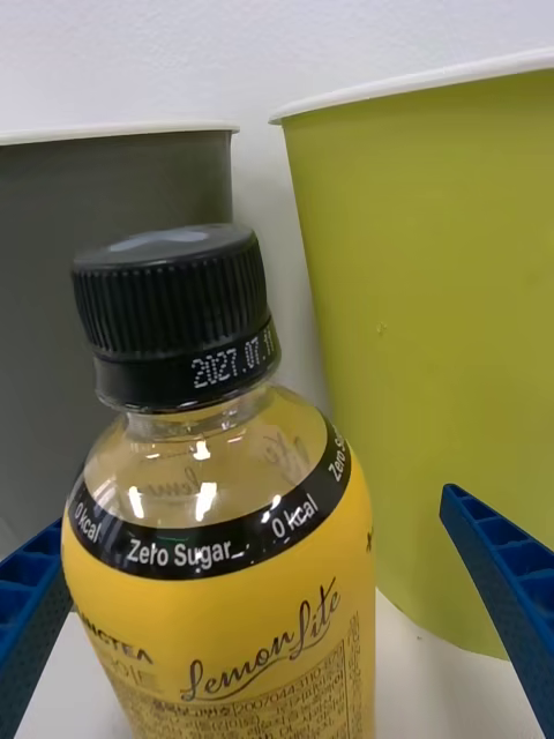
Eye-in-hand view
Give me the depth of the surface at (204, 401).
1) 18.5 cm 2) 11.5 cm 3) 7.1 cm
3
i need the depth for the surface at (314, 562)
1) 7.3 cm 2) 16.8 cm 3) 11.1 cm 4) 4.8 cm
1
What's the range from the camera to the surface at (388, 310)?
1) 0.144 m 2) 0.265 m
1
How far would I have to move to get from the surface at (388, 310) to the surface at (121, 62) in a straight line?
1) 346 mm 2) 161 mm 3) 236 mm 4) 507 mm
3
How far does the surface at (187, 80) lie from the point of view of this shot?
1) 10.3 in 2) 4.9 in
1
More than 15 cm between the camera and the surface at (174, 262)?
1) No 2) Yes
1
